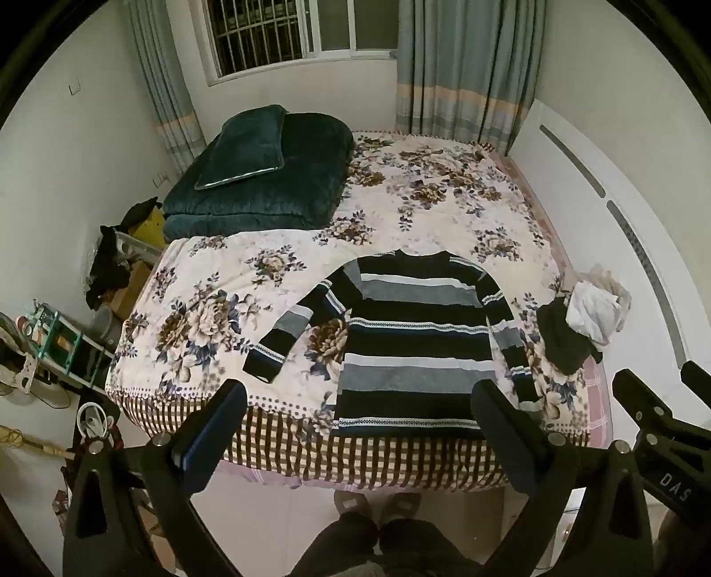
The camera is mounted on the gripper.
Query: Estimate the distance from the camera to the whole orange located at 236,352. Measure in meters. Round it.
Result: I don't see a whole orange.
